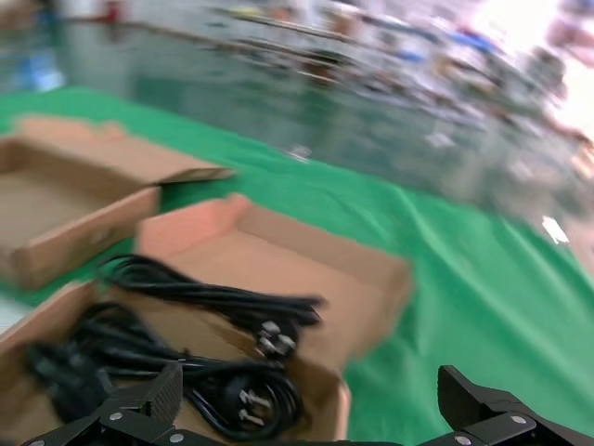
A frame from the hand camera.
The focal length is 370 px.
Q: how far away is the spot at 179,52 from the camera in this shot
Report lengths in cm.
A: Approx. 496.2 cm
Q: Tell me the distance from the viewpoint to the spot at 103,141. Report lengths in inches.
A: Approx. 25.8 in
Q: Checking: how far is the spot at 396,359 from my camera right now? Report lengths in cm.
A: Approx. 36.1 cm
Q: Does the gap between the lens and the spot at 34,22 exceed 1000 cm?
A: No
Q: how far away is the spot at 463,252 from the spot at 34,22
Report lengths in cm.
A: Approx. 657.0 cm
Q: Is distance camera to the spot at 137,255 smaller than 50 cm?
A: Yes
